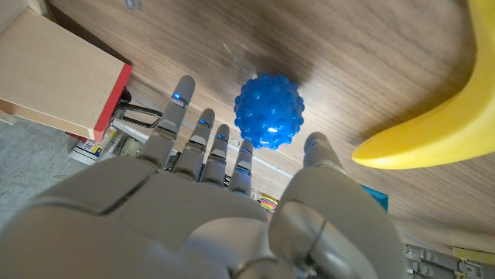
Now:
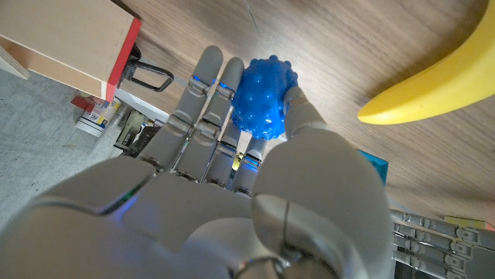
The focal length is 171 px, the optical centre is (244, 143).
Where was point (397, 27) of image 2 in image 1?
[383, 80]
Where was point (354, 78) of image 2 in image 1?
[346, 121]
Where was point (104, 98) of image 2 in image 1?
[93, 138]
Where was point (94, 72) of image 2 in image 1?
[80, 120]
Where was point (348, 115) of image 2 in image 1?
[342, 152]
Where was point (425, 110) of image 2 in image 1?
[421, 161]
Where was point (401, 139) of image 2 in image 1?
[398, 175]
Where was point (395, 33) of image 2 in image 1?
[382, 85]
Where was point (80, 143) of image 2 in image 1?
[72, 173]
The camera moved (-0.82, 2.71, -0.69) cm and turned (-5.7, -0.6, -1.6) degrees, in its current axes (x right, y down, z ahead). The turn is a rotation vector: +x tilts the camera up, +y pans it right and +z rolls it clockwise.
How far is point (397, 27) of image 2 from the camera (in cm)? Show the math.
Same point in image 1: (383, 80)
Lens distortion: small, but non-square pixels can throw off triangulation
Estimated depth ≈ 12.6 cm
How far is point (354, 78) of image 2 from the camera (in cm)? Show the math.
Same point in image 1: (346, 121)
Lens distortion: small, but non-square pixels can throw off triangulation
Estimated depth ≈ 17.6 cm
